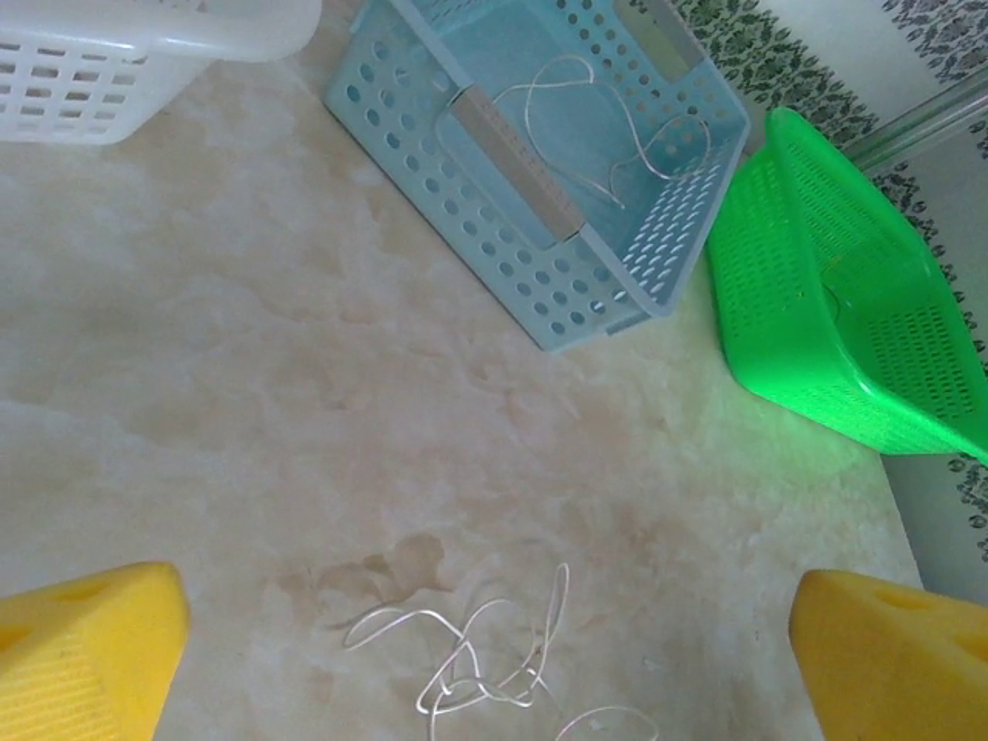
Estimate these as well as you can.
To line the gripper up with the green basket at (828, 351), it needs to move 228 mm right.
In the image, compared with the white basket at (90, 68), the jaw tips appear lower.
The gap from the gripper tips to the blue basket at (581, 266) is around 233 mm.
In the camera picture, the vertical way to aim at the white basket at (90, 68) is up.
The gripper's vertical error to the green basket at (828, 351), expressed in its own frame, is 91 mm down.
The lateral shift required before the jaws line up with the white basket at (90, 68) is 116 mm left.
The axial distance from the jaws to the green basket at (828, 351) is 304 mm.
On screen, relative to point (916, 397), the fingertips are lower.
